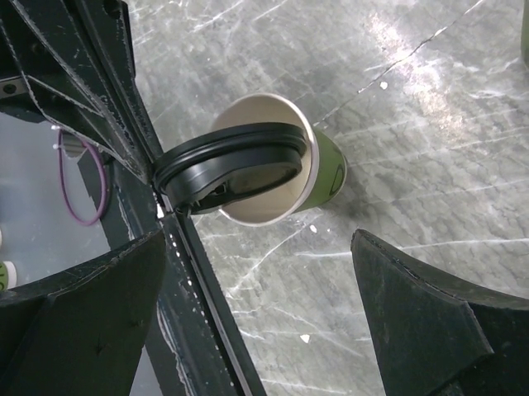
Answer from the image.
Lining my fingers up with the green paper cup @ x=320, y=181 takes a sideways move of 38 mm right.
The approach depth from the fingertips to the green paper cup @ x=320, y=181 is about 68 mm.
